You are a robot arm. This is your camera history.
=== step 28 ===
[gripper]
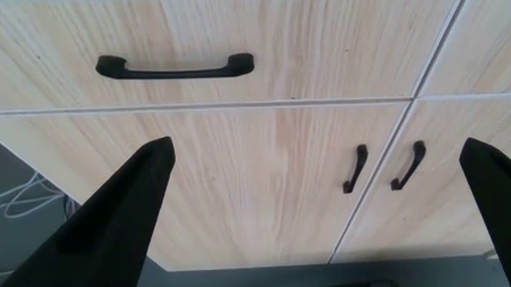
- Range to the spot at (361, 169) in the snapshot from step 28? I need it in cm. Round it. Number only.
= 47
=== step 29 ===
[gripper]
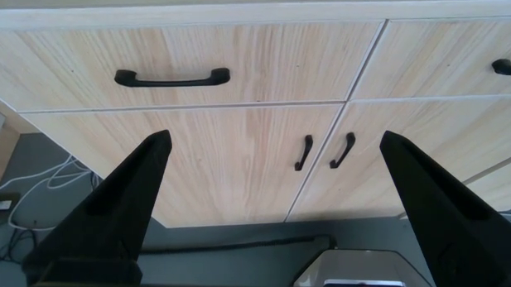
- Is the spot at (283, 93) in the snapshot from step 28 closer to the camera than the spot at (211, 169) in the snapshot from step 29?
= Yes
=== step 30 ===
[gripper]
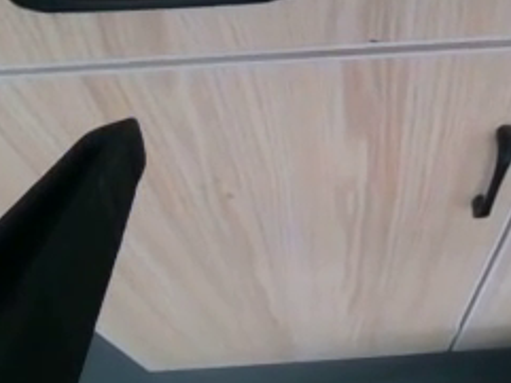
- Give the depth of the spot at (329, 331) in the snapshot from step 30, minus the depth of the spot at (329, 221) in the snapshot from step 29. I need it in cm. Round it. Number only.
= -18
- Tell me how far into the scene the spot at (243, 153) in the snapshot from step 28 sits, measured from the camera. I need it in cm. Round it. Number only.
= 47
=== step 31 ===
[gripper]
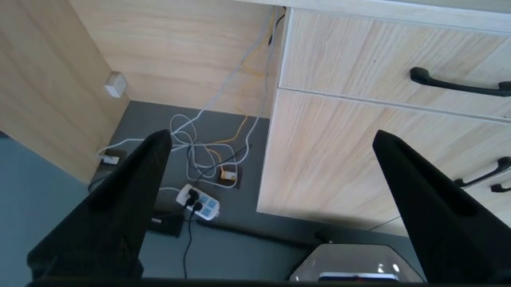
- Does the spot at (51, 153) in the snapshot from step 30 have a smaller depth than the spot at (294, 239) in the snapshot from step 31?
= Yes
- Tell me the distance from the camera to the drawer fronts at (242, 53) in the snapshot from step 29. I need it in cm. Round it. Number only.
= 30
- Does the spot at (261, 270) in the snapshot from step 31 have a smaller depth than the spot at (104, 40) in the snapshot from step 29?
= No
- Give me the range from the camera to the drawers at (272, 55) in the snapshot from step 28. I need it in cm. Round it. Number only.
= 32
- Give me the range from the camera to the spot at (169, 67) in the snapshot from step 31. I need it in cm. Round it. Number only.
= 101
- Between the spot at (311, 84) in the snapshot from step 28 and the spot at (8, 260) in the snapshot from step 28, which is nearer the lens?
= spot at (311, 84) in the snapshot from step 28
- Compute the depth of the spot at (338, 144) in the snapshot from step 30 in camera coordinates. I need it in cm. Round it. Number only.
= 46
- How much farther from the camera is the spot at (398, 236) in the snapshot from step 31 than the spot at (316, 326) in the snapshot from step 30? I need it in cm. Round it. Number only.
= 18
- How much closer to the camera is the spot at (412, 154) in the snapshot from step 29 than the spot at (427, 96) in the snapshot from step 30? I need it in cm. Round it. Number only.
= 30
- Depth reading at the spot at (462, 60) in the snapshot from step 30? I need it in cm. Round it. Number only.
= 38
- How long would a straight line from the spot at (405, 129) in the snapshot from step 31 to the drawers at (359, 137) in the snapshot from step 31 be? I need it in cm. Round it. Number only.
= 7
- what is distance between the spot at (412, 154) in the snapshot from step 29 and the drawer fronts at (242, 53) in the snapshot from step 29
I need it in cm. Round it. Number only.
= 23
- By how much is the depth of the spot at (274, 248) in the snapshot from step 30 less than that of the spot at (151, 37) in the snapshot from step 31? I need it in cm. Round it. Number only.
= 27
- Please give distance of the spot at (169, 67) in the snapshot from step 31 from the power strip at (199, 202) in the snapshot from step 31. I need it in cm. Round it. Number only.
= 52
